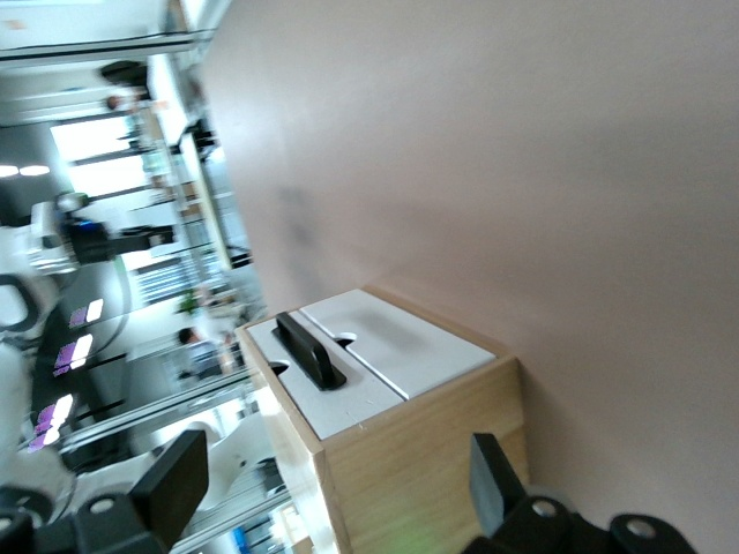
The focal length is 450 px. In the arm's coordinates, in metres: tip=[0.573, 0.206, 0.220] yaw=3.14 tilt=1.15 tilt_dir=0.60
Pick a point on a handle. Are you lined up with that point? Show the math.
Handle: pixel (311, 350)
Going straight down, the gripper lands at: (692, 267)
Gap right in the image: about -0.206 m
Gap up in the image: about -0.172 m
Image right, in the arm's axes = (cos(yaw), sin(yaw)) = (cos(3.14), sin(3.14)) = (-1.000, 0.002)
Image up, in the arm's axes = (-sin(yaw), cos(yaw)) = (-0.002, -1.000)
Move = gap right * image right + gap up * image up = -0.206 * (-1.000, 0.002) + (-0.172) * (-0.002, -1.000) = (0.206, 0.172) m
New position = tip + move = (0.573, 0.206) + (0.206, 0.172) = (0.779, 0.378) m
Length of the move = sqrt(0.206^2 + 0.172^2) = 0.268 m
Lined up (within 0.02 m)? 0.268 >= 0.02, so no
